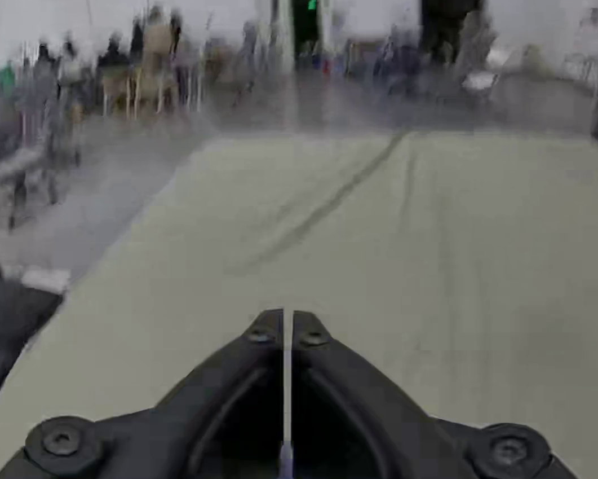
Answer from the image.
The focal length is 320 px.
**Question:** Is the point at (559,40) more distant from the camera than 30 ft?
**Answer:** No.

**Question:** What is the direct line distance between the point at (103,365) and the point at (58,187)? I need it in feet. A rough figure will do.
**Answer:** 9

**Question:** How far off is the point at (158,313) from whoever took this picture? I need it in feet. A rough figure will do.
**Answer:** 2

